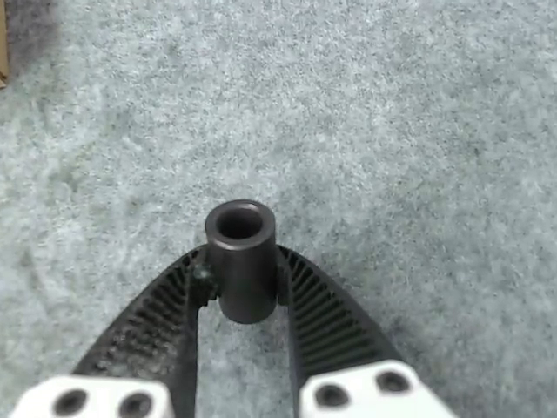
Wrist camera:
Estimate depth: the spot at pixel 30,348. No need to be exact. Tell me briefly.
Estimated at 134 mm.
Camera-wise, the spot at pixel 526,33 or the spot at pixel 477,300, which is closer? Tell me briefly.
The spot at pixel 477,300, I think.
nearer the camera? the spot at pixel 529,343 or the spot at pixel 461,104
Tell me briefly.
The spot at pixel 529,343 is closer.
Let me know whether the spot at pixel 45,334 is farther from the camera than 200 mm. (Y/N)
N
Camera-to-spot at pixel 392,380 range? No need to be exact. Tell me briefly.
Somewhere near 79 mm.
